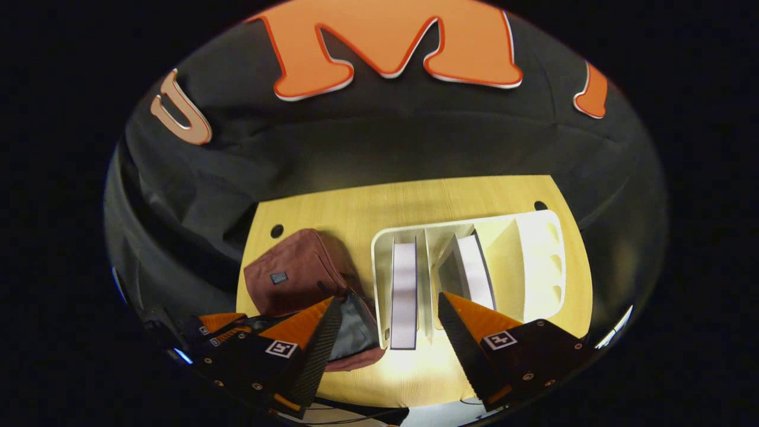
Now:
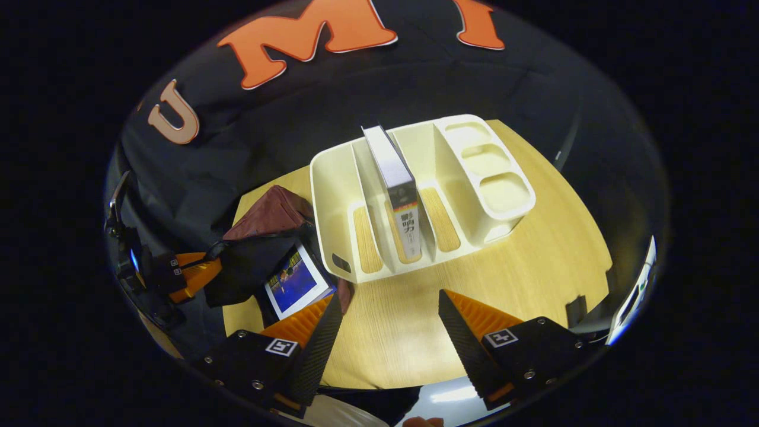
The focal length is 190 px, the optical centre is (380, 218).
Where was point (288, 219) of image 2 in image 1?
[326, 275]
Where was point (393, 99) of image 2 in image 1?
[470, 148]
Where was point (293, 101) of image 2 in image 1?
[350, 125]
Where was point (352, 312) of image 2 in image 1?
[384, 361]
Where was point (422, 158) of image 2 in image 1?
[486, 237]
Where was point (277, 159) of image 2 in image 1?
[310, 178]
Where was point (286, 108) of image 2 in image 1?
[337, 132]
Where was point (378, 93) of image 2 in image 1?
[459, 139]
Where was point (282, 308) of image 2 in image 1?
hidden
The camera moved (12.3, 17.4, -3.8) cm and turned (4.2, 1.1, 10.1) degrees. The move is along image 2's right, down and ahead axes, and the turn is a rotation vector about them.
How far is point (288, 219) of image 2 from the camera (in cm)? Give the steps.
Match in image 1: (326, 275)
Lens distortion: too large to triangulate
Depth by eye ≈ 38.1 cm
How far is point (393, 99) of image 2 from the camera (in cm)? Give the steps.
Match in image 1: (470, 148)
Lens distortion: too large to triangulate
Depth by eye ≈ 40.7 cm
